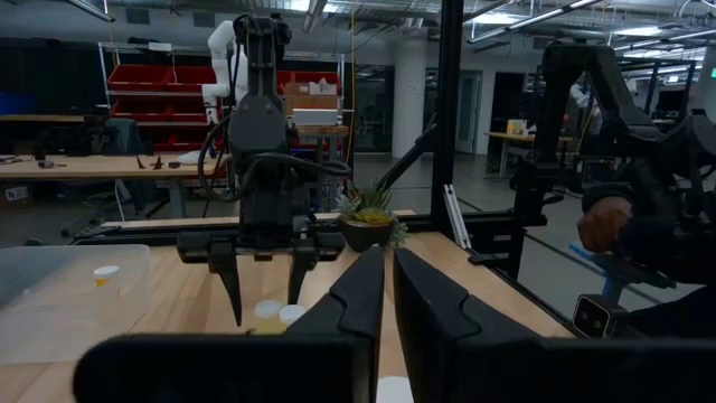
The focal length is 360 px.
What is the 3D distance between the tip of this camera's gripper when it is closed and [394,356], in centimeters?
33.2

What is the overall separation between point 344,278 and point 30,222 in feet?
13.773

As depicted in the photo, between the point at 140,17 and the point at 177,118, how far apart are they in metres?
1.565

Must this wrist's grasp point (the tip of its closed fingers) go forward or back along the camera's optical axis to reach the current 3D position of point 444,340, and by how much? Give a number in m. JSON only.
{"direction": "back", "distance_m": 0.046}

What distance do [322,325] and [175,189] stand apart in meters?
2.656

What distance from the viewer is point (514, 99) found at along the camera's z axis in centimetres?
521.3

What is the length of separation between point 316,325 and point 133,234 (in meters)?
0.809

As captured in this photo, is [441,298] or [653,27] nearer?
[441,298]

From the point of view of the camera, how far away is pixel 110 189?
3.405 meters

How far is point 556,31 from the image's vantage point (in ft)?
16.520

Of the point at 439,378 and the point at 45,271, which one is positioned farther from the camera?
the point at 45,271

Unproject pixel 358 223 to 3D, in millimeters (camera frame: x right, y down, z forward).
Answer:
(-4, 33, 681)

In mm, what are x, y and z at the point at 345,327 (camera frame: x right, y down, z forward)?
(-3, 20, 61)

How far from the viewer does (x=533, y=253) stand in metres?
3.145

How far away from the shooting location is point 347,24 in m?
5.003

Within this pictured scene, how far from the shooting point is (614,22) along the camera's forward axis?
15.914 feet

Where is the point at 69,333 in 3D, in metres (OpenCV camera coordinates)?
(-0.323, 0.141, 0.398)

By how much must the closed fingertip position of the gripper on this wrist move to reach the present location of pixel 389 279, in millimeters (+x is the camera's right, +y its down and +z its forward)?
(38, 102, 487)

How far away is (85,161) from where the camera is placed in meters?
2.336

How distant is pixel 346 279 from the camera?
82 millimetres

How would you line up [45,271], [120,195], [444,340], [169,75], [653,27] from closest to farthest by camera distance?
1. [444,340]
2. [45,271]
3. [120,195]
4. [169,75]
5. [653,27]

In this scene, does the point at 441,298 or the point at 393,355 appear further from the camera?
the point at 393,355

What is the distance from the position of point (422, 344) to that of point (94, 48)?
5.478 meters

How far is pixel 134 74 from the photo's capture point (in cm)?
405.2

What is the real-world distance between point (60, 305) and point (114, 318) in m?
0.058

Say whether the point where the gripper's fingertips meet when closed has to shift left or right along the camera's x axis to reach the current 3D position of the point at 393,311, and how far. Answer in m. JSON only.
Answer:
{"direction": "right", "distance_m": 0.034}

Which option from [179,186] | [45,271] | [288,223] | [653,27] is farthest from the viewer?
[653,27]
